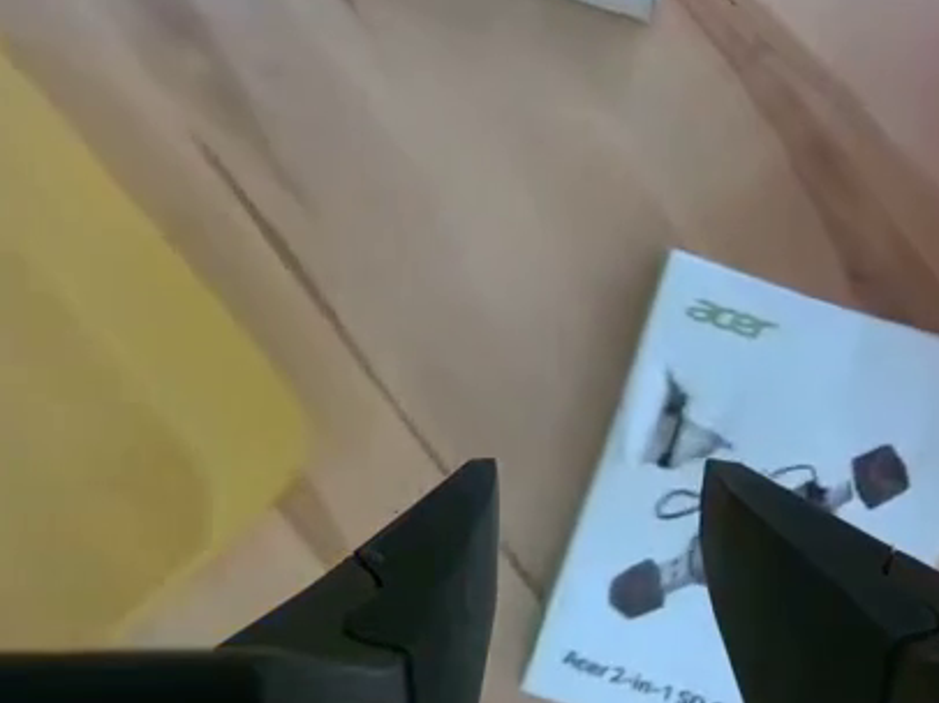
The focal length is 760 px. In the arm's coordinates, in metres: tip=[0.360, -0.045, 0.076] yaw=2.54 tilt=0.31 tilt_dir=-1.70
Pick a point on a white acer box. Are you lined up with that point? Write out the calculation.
White acer box: at (785, 385)
Where the gripper would land: (630, 423)
Gap right in the picture ≈ 0.036 m
Gap up in the picture ≈ 0.010 m
Picture right, in the arm's axes = (cos(yaw), sin(yaw)) = (cos(2.54), sin(2.54)) = (-0.824, 0.566)
Picture up, in the arm's axes = (-sin(yaw), cos(yaw)) = (-0.566, -0.824)
Move = gap right · picture right + gap up · picture up = 0.036 · (-0.824, 0.566) + 0.010 · (-0.566, -0.824) = (-0.035, 0.012) m
New position = tip + move = (0.360, -0.045) + (-0.035, 0.012) = (0.325, -0.033) m
Length of the move = √((-0.035)² + 0.012²) = 0.037 m
Lined up (within 0.02 m)? 0.037 ≥ 0.02, so no
